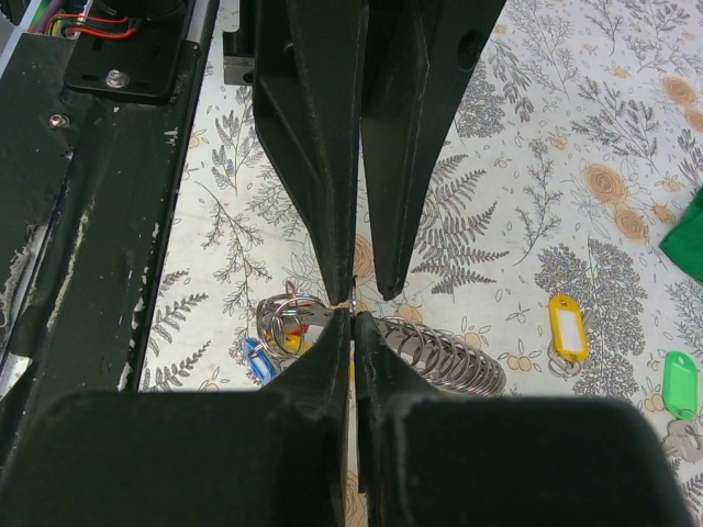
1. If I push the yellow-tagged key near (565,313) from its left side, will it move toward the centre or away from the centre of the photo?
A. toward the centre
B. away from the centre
B.
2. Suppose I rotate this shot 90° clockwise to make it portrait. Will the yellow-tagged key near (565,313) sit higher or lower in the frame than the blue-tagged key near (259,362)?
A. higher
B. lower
B.
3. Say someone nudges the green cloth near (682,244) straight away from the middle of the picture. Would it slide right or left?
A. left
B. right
B.
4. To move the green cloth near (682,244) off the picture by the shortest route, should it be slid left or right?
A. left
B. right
B.
